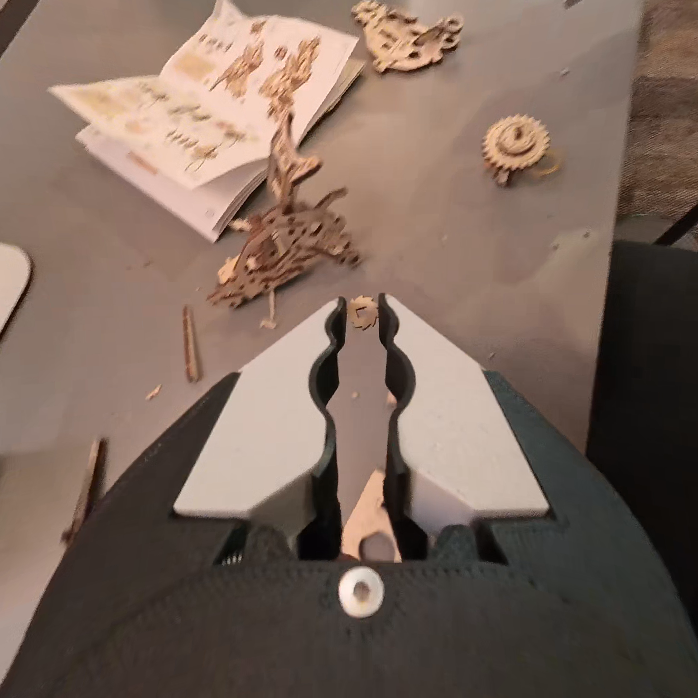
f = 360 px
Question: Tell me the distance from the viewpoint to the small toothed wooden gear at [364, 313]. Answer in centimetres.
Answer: 14.9 centimetres

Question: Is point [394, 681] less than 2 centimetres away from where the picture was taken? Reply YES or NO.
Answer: NO

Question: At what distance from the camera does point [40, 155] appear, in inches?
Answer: 12.7 inches

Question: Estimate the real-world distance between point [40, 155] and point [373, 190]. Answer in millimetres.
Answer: 300 millimetres

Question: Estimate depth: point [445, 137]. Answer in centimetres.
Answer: 24.4 centimetres

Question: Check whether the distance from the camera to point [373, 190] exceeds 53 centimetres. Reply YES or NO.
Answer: NO

